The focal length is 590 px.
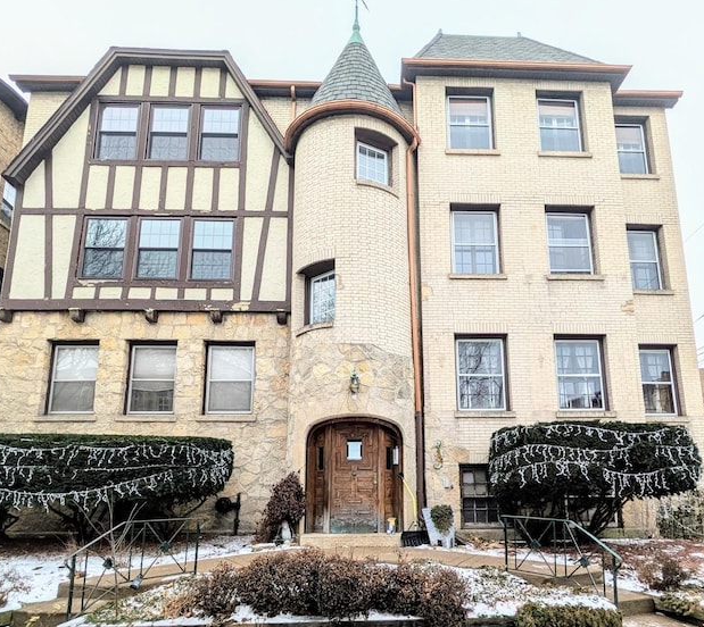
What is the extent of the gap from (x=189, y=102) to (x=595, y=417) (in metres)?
11.5

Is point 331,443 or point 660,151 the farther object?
point 660,151

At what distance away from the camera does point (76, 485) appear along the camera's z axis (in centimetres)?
922

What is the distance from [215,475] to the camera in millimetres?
10315

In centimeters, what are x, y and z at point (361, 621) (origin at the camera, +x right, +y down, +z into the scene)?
(9, 314, 595)

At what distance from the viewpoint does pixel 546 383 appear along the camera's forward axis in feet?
39.3

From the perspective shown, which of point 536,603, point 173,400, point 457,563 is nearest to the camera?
point 536,603

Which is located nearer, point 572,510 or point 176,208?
point 572,510

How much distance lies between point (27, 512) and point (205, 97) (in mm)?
9796

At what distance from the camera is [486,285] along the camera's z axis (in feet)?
41.0

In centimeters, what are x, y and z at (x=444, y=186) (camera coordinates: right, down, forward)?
(205, -283, 1308)

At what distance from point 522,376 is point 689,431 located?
3642 millimetres

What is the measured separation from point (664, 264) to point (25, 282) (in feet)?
46.3

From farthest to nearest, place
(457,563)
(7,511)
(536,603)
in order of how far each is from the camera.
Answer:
(7,511)
(457,563)
(536,603)

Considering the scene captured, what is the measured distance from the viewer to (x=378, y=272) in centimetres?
1158

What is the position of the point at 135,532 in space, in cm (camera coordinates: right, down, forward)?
(-383, 388, 1035)

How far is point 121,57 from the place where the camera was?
45.5ft

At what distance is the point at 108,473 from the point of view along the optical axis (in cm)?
930

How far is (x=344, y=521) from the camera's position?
10427mm

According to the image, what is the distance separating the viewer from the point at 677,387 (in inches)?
492

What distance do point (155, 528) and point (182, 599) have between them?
4.48 metres

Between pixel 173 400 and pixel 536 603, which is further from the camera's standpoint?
pixel 173 400

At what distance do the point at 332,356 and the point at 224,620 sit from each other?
5.65 metres
